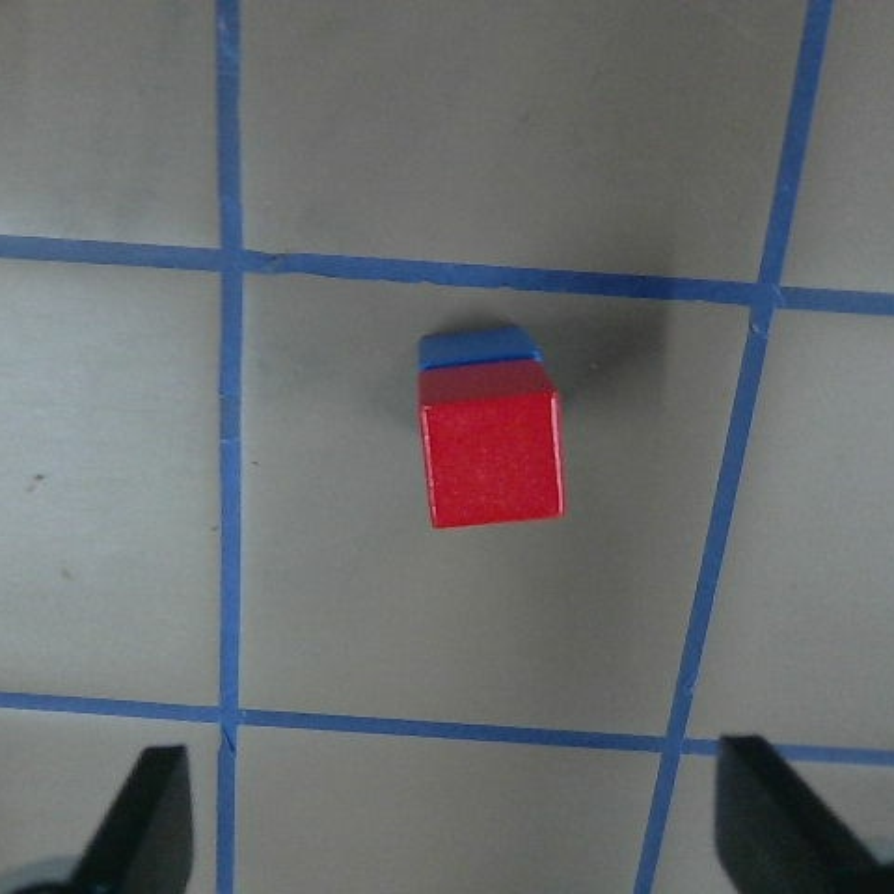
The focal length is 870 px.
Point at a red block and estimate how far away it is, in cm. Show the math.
Location: (488, 414)
Opposite edges: (422, 449), (560, 437)
Apparent size = √((560 - 422)² + (449 - 437)²) = 139 px
Physical size ≈ 4.8 cm
Distance = focal length · physical size / apparent size = 870 · 4.8 / 139 = 30.0 cm
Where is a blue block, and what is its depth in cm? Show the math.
Location: (488, 345)
Opposite edges: (420, 351), (535, 343)
Apparent size = √((535 - 420)² + (351 - 343)²) = 115 px
Physical size ≈ 4.8 cm
Distance = focal length · physical size / apparent size = 870 · 4.8 / 115 = 36.3 cm
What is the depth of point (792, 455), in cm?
40.7
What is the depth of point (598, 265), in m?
0.38
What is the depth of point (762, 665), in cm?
44.4
